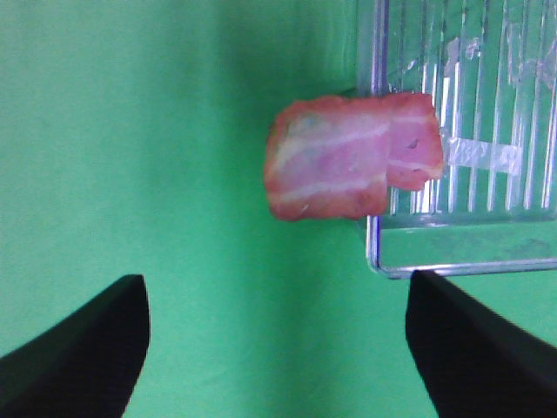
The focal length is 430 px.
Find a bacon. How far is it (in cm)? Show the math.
Pixel: (337, 150)
Edges: (350, 99), (354, 218)
Size in pixels = sqrt((354 - 350)^2 + (218 - 99)^2) = 119 px
Physical size ≈ 4.4 cm
Distance from the camera = focal length * physical size / size in pixels = 430 * 4.4 / 119 = 15.9 cm
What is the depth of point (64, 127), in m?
0.20
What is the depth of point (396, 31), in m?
0.21
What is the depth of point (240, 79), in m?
0.21
